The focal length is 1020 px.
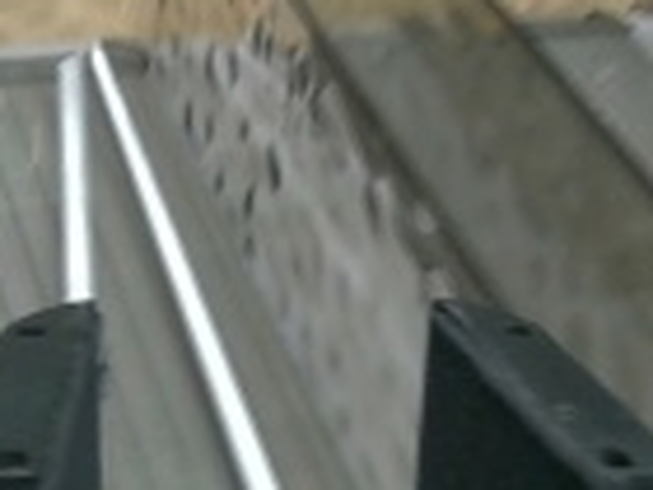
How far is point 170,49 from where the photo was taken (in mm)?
312

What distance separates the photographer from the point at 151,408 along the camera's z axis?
238mm

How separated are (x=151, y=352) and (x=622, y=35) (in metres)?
0.258

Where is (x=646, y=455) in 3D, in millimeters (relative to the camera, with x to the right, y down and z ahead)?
(23, 16, 77)

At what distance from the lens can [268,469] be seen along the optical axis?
23.6cm

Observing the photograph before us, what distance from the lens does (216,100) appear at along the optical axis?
0.928 ft

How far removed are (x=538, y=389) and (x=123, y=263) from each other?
0.633ft

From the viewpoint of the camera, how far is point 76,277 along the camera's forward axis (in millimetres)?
258

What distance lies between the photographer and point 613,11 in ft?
1.391

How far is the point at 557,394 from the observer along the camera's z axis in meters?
0.087

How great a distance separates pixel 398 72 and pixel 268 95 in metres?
0.057

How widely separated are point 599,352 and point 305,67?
0.307 ft

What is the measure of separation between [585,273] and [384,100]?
9.2 cm

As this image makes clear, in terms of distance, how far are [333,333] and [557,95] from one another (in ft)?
0.245

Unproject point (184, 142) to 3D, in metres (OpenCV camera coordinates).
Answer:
(-0.043, -0.031, 0.304)

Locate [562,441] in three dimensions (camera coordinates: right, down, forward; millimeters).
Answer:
(18, 15, 79)

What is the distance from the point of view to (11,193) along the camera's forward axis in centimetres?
27.2

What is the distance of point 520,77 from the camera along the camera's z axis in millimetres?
255
